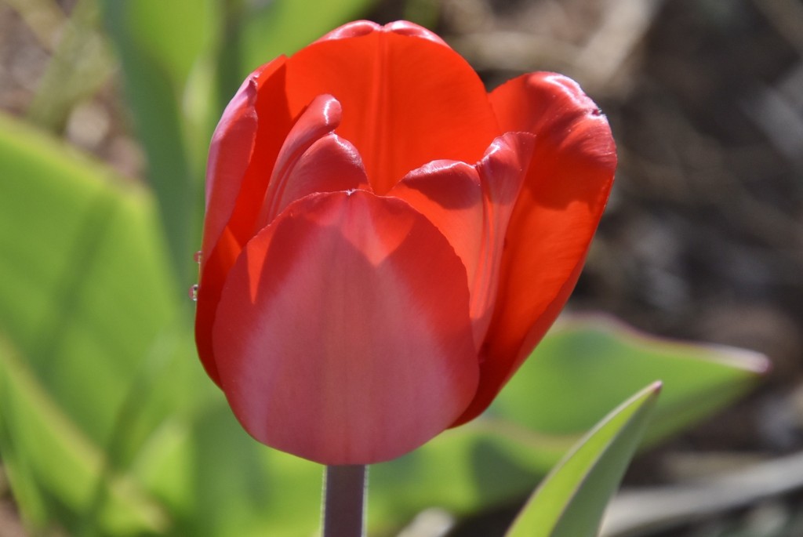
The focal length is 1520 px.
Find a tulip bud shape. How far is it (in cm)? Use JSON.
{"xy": [388, 239], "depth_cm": 18.8}
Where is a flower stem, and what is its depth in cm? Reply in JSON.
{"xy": [344, 501], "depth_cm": 21.5}
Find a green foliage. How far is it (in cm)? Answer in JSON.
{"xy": [587, 475], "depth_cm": 21.2}
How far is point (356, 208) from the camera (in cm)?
18.7
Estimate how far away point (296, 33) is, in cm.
33.7
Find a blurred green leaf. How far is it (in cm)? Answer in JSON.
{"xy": [621, 371], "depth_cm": 29.5}
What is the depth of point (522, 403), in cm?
30.9
